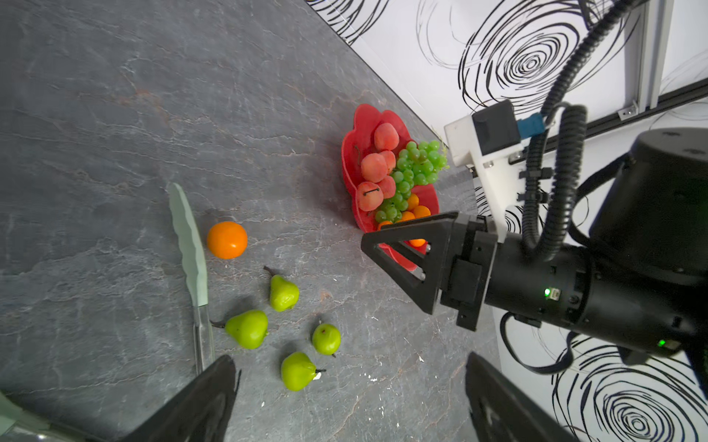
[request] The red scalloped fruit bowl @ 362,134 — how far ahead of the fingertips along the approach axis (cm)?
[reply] 35.7 centimetres
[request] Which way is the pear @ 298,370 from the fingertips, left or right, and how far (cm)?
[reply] left: 5.0 centimetres
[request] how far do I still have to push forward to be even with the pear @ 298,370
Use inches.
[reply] 3.5 inches
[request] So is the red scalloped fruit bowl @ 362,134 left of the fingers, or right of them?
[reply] right
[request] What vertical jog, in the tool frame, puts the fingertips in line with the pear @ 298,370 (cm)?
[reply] down: 13.6 centimetres
